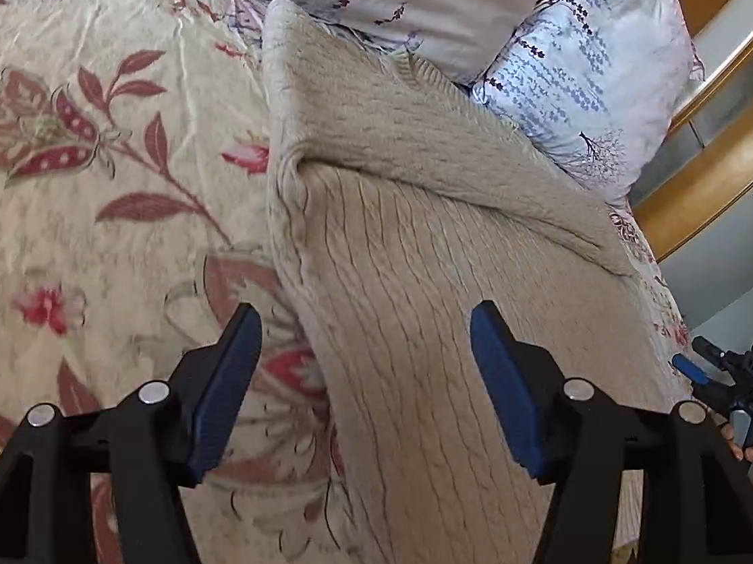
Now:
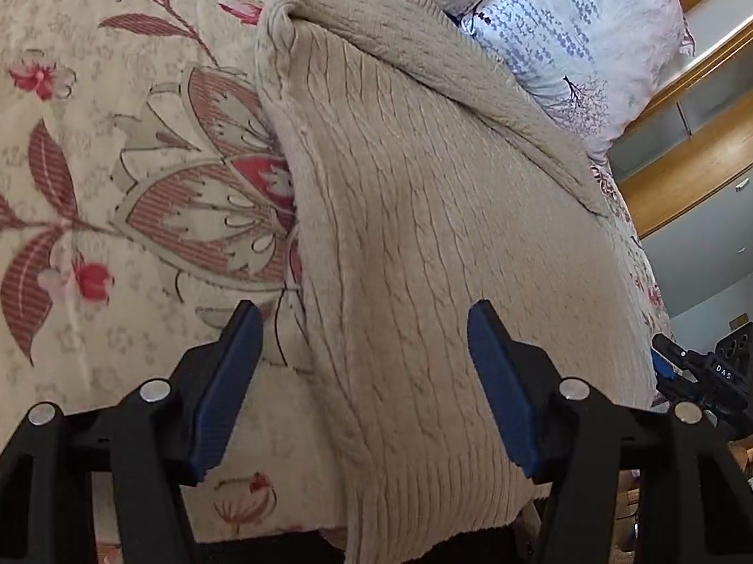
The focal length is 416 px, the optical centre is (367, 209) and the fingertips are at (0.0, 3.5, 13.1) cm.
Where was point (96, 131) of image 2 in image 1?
[121, 363]
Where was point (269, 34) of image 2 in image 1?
[280, 197]
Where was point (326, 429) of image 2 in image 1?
out of view
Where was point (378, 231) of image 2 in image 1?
[412, 406]
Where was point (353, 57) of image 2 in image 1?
[371, 195]
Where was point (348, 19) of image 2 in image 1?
[360, 146]
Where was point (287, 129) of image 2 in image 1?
[314, 326]
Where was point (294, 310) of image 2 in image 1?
[340, 501]
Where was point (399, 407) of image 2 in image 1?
[439, 561]
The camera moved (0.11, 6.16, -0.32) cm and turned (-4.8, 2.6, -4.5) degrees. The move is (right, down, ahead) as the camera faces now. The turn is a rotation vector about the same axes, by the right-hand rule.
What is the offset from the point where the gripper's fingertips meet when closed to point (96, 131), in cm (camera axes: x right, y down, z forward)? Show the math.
In image 1: (121, 363)
Lens distortion: too large to triangulate
Depth by eye ≈ 11.7 cm
Right of the camera ≈ -9.2 cm
Down from the camera ≈ -2.6 cm
From the fingertips = (right, down, depth) - fingertips = (-9.2, -2.6, 11.7) - (0.0, 3.5, 13.1) = (-9.2, -6.1, -1.4) cm
Would closing now pinch that exact spot? no
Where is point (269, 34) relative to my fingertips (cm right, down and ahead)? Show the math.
In image 1: (280, 197)
Lens distortion: too large to triangulate
Depth by eye ≈ 18.9 cm
Right of the camera ≈ -4.9 cm
Down from the camera ≈ -8.6 cm
From the fingertips = (right, down, depth) - fingertips = (-4.9, -8.6, 18.9) - (0.0, 3.5, 13.1) = (-4.9, -12.1, 5.8) cm
Would closing now pinch that exact spot? no
